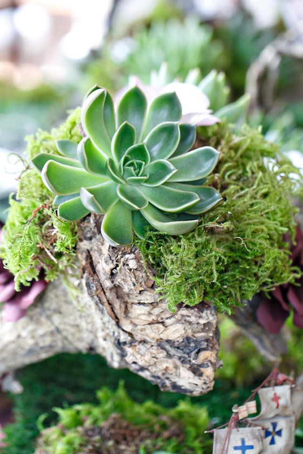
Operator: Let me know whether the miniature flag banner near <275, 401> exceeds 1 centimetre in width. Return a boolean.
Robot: true
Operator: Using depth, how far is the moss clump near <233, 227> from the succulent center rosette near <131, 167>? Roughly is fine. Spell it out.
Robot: six centimetres
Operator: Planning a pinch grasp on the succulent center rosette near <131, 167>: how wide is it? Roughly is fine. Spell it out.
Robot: ten centimetres
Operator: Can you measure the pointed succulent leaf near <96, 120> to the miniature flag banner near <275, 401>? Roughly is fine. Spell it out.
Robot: nineteen centimetres
